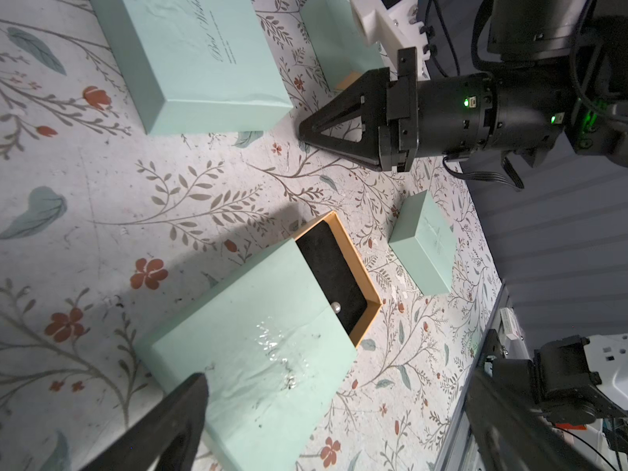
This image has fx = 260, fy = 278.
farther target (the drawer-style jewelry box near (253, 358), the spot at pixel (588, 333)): The spot at pixel (588, 333)
